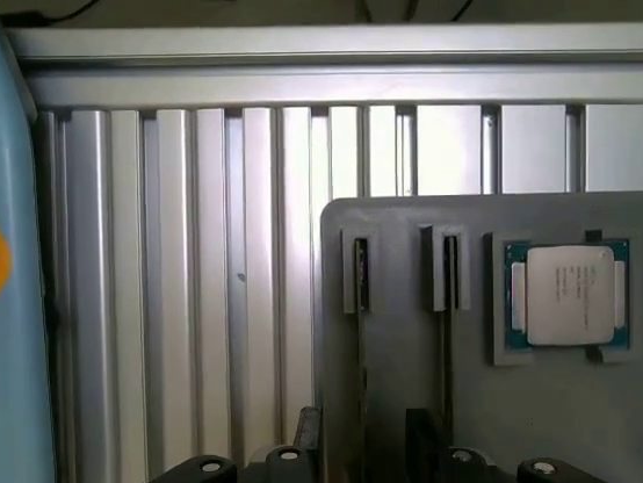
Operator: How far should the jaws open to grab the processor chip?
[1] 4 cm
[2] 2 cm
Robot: 1
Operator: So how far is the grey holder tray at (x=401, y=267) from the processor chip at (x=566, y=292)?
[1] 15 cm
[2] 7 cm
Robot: 2
